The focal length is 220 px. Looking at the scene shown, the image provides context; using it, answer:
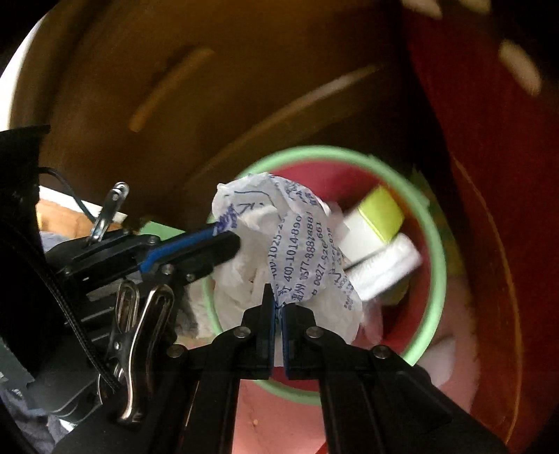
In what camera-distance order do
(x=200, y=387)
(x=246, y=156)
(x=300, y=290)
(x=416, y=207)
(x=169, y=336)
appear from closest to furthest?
(x=200, y=387)
(x=169, y=336)
(x=300, y=290)
(x=416, y=207)
(x=246, y=156)

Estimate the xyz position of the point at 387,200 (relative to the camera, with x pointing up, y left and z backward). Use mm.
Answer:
(33, -106, -187)

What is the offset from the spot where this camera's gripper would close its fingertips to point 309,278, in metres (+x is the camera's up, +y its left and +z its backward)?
(0.009, -0.018, -0.002)

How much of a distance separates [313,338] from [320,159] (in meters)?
0.183

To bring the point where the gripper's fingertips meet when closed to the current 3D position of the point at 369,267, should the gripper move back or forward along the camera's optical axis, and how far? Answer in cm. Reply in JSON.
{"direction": "forward", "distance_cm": 6.3}

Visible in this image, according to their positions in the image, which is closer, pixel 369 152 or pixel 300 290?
pixel 300 290

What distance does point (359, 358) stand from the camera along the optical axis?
0.066 meters

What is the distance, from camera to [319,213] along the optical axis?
149 millimetres

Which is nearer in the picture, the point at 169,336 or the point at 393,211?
the point at 169,336

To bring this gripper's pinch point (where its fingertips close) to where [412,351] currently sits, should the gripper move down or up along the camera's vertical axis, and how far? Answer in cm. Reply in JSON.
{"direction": "down", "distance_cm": 7.3}

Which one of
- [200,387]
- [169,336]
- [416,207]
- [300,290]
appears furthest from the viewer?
[416,207]

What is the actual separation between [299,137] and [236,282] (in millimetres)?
181

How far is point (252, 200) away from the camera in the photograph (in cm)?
14.6

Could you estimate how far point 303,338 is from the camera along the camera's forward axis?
82 mm

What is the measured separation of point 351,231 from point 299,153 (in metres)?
0.098

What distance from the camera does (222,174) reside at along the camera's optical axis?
264 millimetres

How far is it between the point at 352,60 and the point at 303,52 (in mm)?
50

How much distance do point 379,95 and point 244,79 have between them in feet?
0.490

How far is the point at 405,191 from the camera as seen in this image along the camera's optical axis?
0.162 m

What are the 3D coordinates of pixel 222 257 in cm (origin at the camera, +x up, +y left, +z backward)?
(-1.5, 3.5, -13.1)

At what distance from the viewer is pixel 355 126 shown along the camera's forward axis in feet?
0.747

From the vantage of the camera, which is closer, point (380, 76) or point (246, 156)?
point (380, 76)

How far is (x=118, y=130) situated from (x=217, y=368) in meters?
0.215

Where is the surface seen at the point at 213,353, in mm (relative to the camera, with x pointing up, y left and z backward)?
(-45, 24, -68)

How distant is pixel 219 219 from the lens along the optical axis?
0.147 m

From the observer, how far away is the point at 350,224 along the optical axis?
0.650 feet

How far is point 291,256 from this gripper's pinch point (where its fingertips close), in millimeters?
24
